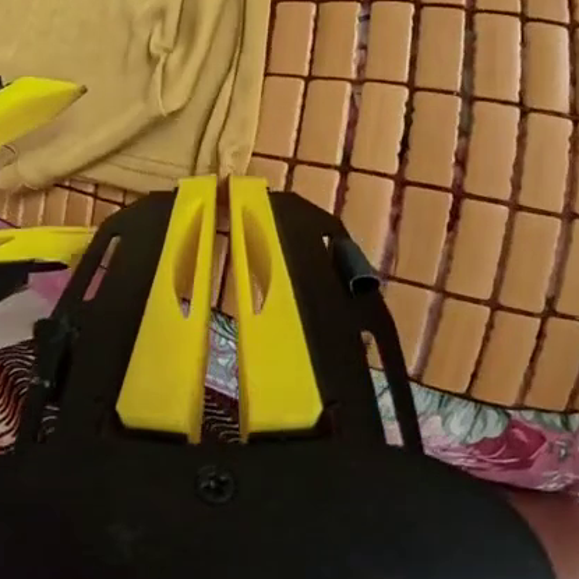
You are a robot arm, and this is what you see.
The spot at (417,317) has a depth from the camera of 0.142 meters.
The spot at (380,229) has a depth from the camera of 0.141 meters.
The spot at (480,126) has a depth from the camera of 0.122 meters.
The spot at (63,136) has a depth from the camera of 0.174 meters.
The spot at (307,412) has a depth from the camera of 0.068 meters.
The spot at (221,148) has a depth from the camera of 0.149 meters.
